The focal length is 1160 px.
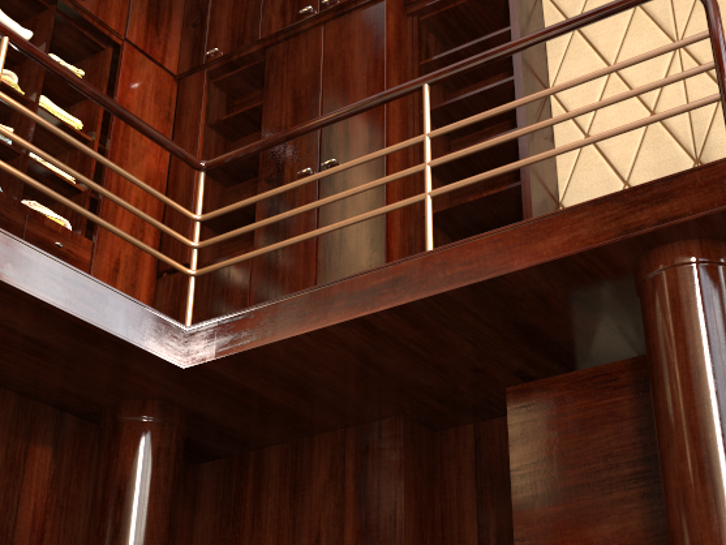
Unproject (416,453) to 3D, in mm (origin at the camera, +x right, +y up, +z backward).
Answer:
(209, -701, -4511)

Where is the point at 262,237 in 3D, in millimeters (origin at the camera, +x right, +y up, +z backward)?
(-436, 152, -5084)

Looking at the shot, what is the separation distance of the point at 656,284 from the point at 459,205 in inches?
62.8

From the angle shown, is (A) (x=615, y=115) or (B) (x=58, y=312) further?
(A) (x=615, y=115)

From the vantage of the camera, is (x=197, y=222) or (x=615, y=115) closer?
(x=197, y=222)

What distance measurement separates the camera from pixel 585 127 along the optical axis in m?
4.86

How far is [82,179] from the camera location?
4.01 meters

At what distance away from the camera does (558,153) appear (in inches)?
142

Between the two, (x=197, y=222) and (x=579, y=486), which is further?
(x=197, y=222)

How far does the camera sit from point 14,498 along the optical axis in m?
4.21

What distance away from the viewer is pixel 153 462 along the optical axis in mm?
4297

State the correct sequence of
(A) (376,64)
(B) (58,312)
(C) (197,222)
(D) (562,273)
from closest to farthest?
1. (D) (562,273)
2. (B) (58,312)
3. (C) (197,222)
4. (A) (376,64)

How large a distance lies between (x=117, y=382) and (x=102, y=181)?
1.31m

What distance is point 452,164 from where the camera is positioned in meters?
5.00

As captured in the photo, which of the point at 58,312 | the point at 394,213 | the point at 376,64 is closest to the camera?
the point at 58,312

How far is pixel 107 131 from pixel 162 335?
78.5 inches

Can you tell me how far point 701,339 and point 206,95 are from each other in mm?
3263

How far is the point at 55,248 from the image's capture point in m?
4.89

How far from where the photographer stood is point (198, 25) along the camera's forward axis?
5.93 metres

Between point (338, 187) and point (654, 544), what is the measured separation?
2.17 m

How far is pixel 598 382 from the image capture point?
370 centimetres

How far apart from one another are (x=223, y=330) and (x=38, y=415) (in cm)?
84

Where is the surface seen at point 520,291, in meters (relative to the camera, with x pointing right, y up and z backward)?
(0.49, -0.06, -3.58)
